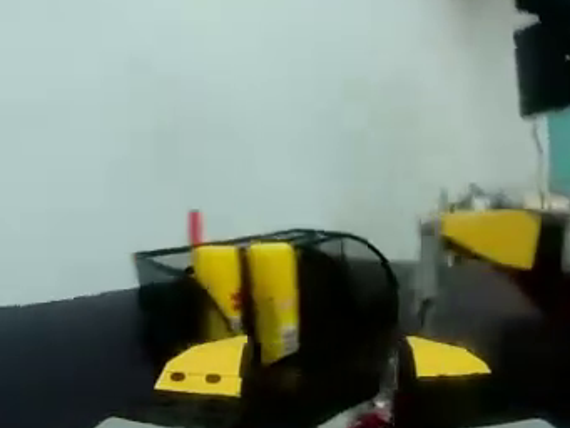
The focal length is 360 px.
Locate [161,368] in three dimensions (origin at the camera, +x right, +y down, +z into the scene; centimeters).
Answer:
(-10.8, 13.3, 27.0)

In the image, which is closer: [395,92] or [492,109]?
[395,92]

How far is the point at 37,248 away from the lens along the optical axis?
403mm

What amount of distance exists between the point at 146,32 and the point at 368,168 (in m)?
0.687

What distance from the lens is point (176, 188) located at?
0.571m

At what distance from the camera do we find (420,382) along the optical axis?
3.07 inches

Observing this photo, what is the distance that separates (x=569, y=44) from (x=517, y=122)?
118.6cm

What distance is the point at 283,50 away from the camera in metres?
0.726

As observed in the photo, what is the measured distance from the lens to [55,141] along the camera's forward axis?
41.6 centimetres

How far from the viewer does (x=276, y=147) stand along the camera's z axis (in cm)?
72.9

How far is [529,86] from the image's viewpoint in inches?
37.74

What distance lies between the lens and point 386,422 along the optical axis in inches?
7.38

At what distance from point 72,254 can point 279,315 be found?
367mm

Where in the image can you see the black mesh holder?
[345,303]

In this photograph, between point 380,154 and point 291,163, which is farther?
point 380,154

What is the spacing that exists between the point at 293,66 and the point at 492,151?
66.07 inches

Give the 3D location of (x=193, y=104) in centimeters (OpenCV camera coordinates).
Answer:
(-16.3, -18.7, 58.2)

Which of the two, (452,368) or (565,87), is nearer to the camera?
(452,368)
